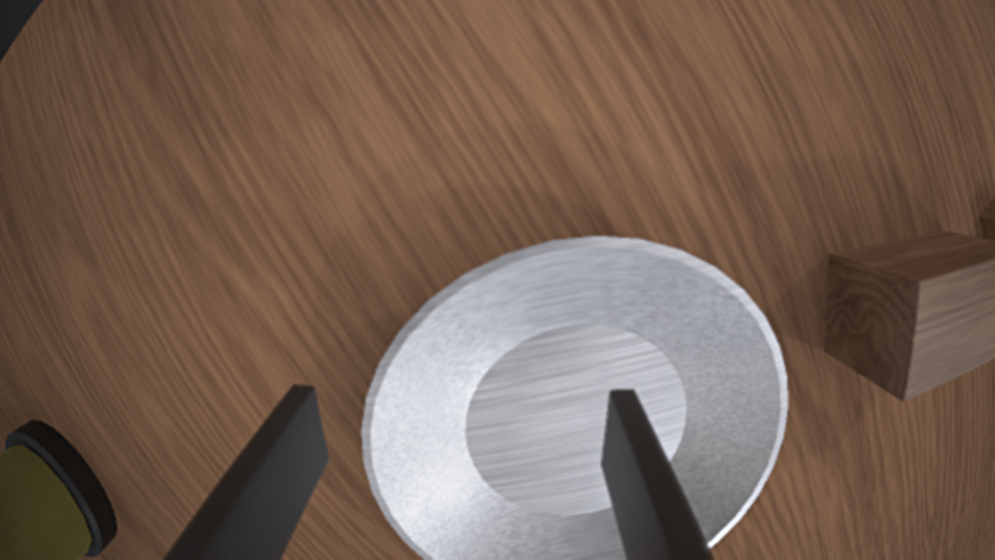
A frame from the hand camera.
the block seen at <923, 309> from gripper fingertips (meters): 0.143
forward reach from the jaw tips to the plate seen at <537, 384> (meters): 0.053
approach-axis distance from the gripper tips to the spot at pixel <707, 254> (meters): 0.060
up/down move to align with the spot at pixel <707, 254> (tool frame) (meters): 0.027 up
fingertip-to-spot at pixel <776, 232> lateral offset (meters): 0.110 to the right
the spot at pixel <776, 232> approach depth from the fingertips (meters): 0.061
